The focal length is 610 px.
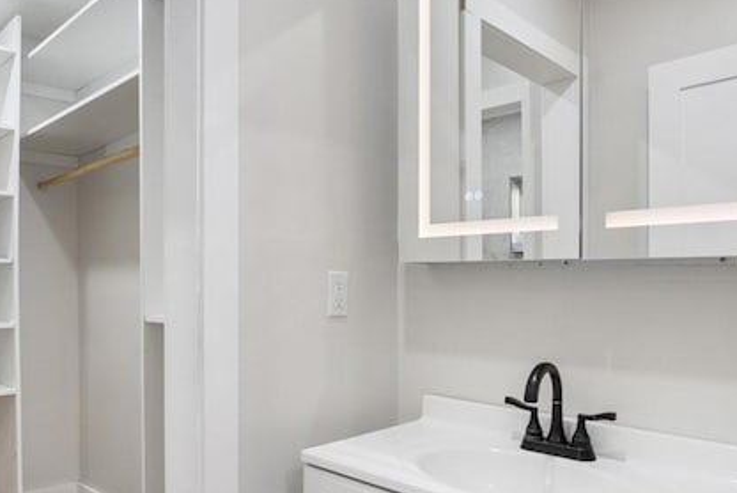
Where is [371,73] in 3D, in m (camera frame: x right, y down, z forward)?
(0.00, -0.48, 1.76)

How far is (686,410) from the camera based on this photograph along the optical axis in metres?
1.35

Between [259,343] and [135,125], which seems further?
[135,125]

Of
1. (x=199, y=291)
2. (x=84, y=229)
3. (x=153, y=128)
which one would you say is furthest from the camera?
(x=84, y=229)

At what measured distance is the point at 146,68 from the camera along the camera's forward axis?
6.24 feet

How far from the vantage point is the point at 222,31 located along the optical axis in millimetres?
1367

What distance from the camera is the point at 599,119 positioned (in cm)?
139

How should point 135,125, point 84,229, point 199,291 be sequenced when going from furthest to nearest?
point 84,229, point 135,125, point 199,291

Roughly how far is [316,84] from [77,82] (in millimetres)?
2203

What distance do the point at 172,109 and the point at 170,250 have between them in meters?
0.34

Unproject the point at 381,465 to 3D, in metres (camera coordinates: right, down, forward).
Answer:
(0.03, 0.46, 1.27)

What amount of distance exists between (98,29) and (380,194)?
1.56m

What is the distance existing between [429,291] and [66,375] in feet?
7.84

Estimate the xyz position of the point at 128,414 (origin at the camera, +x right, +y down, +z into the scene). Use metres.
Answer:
(-1.17, 0.81, 2.81)

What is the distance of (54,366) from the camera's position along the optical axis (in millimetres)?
3132

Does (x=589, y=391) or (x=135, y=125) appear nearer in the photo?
(x=589, y=391)

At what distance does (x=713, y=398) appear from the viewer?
132cm

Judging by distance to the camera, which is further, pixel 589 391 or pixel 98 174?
pixel 98 174

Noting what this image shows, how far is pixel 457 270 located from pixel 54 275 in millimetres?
2444

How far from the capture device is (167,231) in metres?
1.43

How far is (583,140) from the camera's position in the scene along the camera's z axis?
4.62ft

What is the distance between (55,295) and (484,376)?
8.29ft

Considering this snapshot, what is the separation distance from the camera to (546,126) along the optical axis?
1.47 m
